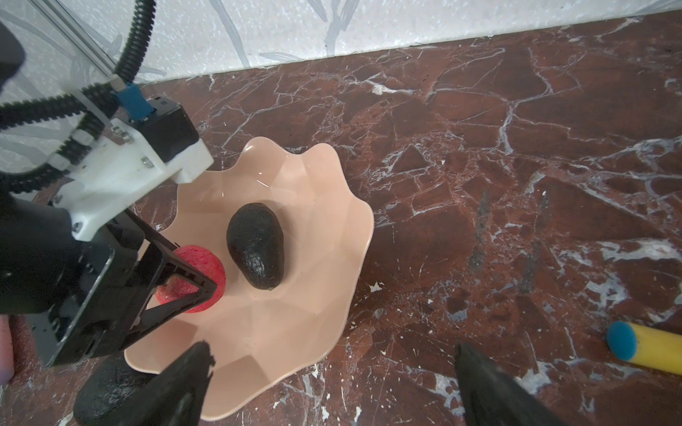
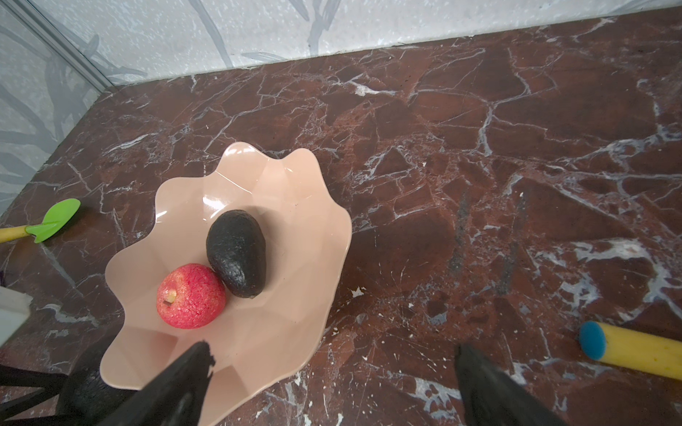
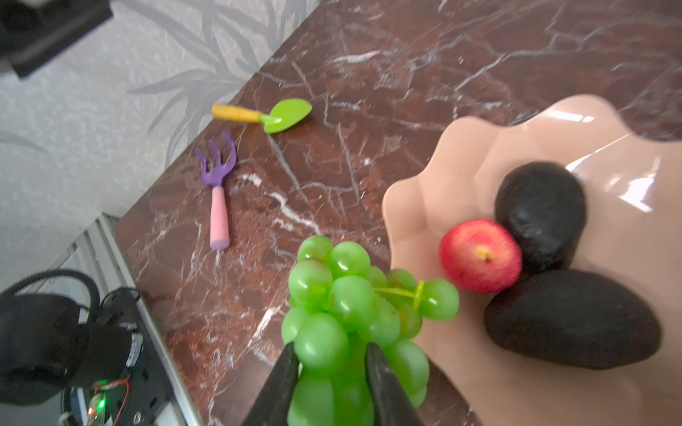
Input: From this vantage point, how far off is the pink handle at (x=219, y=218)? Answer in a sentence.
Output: The pink handle at (x=219, y=218) sits about 0.354 m away.
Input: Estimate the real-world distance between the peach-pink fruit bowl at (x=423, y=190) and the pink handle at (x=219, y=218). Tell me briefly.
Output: ~0.283 m
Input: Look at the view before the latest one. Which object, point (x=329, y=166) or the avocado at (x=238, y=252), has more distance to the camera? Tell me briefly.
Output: Looks like point (x=329, y=166).
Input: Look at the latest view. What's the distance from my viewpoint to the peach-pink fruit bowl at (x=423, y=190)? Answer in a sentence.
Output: It's roughly 0.249 m from the lens.
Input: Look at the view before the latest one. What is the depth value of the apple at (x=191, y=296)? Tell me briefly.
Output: About 0.218 m.
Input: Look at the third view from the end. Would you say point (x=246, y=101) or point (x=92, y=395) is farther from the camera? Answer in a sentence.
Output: Point (x=246, y=101), it's more distant.
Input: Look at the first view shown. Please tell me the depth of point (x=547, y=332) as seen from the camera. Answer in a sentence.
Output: I'd estimate 0.210 m.
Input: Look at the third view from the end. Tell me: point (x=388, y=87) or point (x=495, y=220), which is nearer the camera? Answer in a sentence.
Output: That's point (x=495, y=220).
